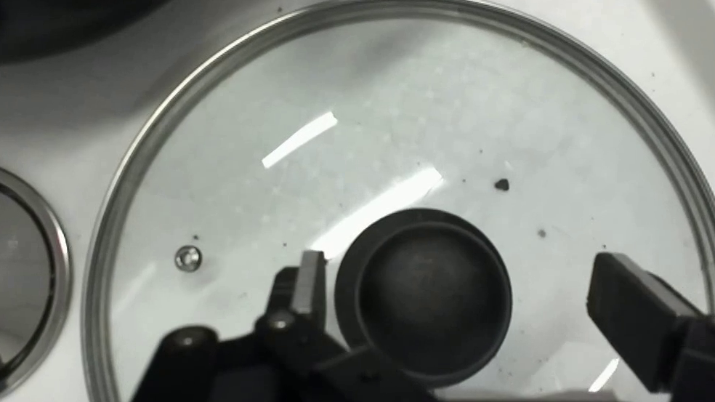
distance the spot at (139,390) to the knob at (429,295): 105 mm
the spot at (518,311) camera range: 220 mm
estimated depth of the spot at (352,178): 229 mm
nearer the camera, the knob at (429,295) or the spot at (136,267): The knob at (429,295)
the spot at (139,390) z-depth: 94 mm
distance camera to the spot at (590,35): 239 mm
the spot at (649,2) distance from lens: 237 mm
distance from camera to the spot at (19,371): 217 mm
